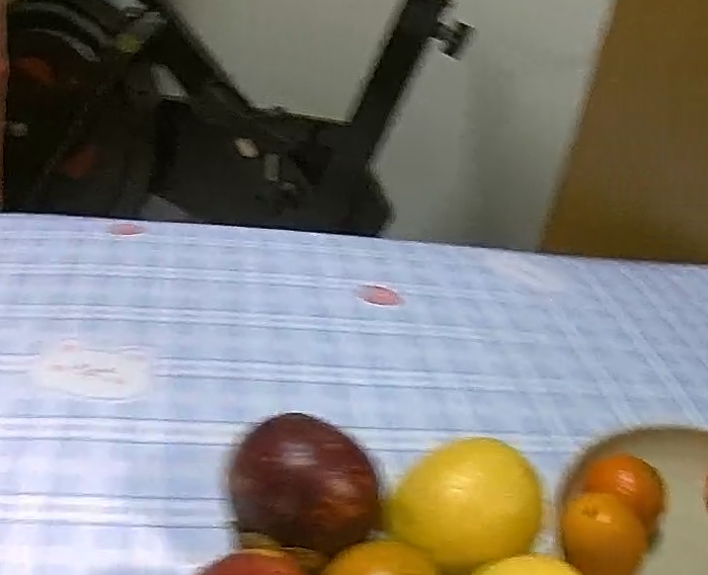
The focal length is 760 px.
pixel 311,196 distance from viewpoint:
119.0cm
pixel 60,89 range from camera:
120.1cm
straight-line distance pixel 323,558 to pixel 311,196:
97.0cm
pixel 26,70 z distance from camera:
120.8cm
